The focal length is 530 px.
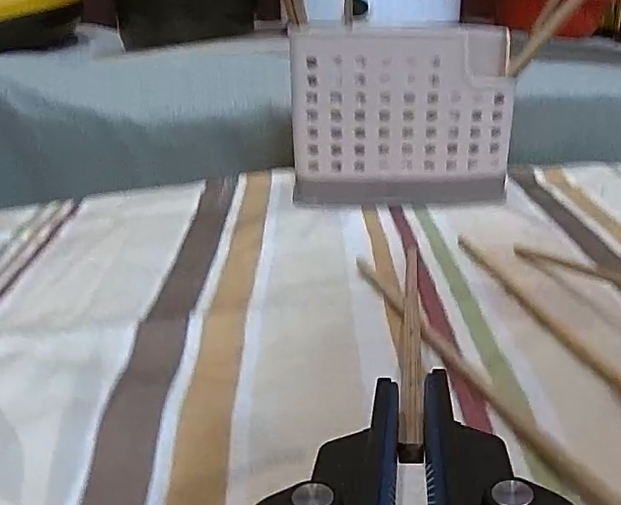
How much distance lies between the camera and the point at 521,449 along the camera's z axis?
0.627 ft

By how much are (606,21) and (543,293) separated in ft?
2.167

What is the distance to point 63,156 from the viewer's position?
570mm

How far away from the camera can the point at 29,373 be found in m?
0.252

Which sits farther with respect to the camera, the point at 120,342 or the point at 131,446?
the point at 120,342

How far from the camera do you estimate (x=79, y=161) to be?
57.1cm

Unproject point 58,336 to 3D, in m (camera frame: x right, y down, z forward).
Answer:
(-0.151, 0.047, 0.282)

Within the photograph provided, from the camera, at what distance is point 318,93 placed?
0.397 meters

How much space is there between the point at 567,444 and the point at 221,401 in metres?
0.154

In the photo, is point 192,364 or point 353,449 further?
point 192,364

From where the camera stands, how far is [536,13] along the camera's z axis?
0.630m

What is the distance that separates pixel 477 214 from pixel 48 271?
1.112 ft

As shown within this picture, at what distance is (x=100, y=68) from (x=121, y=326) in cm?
43.1

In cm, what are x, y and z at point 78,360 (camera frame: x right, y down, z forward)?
(-12.8, 5.6, 26.2)

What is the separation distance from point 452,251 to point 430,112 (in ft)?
0.393

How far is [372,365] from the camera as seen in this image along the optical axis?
0.819 feet

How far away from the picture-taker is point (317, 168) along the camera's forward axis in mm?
427

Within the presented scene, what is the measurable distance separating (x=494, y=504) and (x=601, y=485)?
0.148m

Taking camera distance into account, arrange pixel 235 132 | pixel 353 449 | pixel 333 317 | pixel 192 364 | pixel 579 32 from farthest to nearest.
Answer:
pixel 579 32
pixel 235 132
pixel 333 317
pixel 192 364
pixel 353 449

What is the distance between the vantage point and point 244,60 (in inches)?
23.36

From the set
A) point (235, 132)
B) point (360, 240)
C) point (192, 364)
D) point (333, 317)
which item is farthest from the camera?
point (235, 132)

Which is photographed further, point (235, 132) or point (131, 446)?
point (235, 132)

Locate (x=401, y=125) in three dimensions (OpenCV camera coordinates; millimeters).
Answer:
(70, -101, 403)
